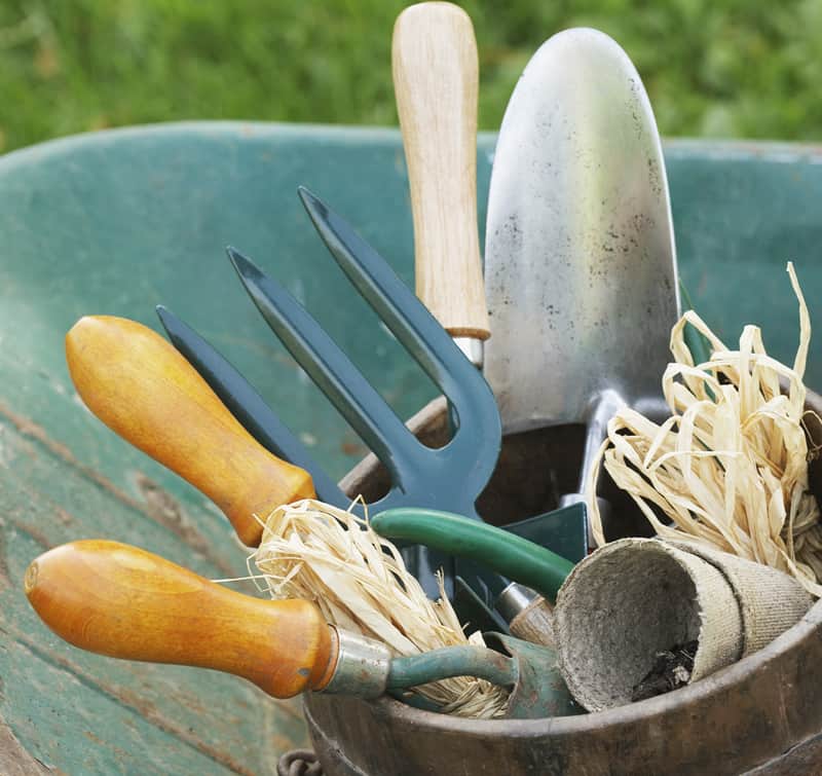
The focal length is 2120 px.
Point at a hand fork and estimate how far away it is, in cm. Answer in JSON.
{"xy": [357, 396], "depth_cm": 83.4}
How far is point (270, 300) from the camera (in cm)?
83.5
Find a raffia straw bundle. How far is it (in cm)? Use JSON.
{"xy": [367, 594], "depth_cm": 75.5}
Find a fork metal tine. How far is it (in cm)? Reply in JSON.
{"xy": [416, 338], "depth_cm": 85.0}
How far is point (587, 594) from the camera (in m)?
0.743
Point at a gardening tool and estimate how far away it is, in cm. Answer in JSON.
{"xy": [255, 634], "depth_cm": 71.5}
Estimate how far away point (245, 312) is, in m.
1.117
